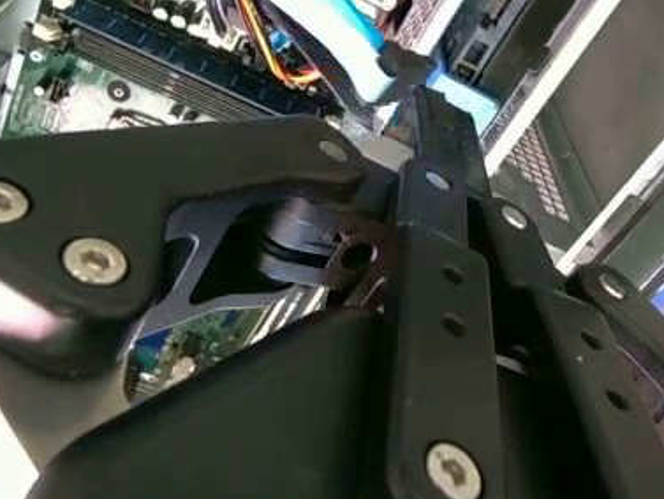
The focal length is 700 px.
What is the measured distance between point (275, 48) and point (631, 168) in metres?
0.161

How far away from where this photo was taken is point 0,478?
7.0cm

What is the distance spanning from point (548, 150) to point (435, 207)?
0.217 meters

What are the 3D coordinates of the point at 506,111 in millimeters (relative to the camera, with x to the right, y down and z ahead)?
(56, -44, 219)

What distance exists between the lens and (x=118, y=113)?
0.379 m

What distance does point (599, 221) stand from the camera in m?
0.225

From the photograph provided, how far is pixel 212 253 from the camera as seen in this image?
0.337ft

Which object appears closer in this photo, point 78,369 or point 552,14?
point 78,369

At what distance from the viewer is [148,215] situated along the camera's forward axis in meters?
0.082

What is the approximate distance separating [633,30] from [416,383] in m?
0.272

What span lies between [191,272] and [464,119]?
0.077m

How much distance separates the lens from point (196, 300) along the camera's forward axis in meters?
0.107

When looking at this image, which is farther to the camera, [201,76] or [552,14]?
[201,76]

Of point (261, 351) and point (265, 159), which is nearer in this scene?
point (261, 351)

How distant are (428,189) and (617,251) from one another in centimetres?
13.4

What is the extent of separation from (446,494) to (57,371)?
4.0cm

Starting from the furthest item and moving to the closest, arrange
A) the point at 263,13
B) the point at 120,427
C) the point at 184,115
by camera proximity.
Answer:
the point at 184,115
the point at 263,13
the point at 120,427

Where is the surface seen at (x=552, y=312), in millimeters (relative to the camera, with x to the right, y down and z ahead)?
(30, 9, 95)

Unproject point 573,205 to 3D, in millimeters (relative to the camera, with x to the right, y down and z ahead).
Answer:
(97, -18, 275)

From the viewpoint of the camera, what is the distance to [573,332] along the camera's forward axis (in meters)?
0.092

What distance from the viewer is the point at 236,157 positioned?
100mm

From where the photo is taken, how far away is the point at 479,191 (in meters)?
0.127

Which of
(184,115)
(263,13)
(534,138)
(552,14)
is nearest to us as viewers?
(552,14)
